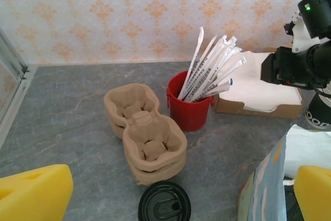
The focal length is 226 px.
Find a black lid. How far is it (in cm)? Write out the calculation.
Pixel: (165, 208)
Edge pixels: (139, 205), (190, 205)
Apparent size = 190 − 139 = 51 px
True size ≈ 8.8 cm
Distance from the camera = focal length × true size ÷ apparent size = 226 × 8.8 ÷ 51 = 39.0 cm
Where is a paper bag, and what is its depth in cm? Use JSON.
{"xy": [264, 187], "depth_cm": 26.6}
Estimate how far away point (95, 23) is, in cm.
60.8
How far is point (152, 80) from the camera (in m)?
0.650
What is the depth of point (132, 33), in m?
0.643
